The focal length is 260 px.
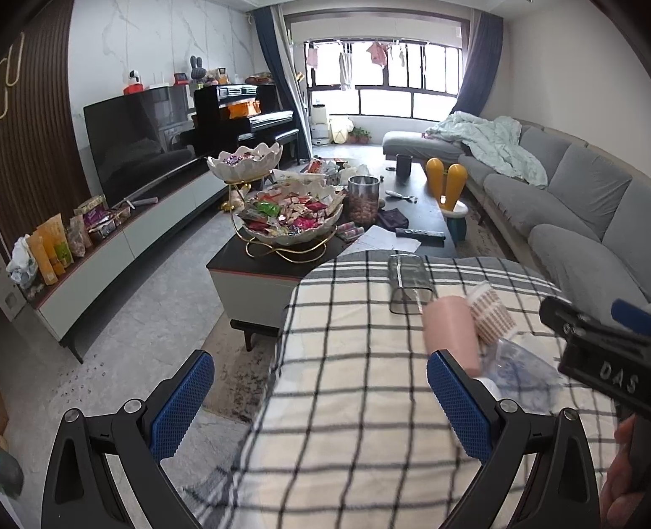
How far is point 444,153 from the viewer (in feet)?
6.741

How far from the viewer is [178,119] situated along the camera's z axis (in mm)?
1667

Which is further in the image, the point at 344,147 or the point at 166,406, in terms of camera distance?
the point at 344,147

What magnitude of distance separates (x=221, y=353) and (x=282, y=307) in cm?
40.9

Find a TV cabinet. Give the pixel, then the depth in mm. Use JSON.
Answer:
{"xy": [112, 258], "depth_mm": 1010}

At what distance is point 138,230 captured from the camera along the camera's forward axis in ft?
3.894

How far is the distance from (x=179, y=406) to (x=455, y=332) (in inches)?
11.98

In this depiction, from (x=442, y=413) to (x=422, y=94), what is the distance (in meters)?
4.861

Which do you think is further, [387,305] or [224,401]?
[224,401]

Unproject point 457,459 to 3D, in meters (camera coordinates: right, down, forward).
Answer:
(0.152, 0.218, 0.201)

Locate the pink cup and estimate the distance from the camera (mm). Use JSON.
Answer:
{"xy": [451, 334], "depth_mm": 284}

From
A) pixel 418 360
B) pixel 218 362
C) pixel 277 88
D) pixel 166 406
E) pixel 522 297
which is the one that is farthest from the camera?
pixel 277 88

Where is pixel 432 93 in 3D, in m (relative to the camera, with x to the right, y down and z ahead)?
(1.882, -3.026, 3.523)

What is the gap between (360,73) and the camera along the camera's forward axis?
350.3 centimetres

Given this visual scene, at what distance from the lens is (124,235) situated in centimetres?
107.7

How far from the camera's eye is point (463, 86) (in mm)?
2289

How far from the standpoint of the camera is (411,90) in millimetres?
3588

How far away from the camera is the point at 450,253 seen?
2.226 ft

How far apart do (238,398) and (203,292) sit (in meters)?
0.643
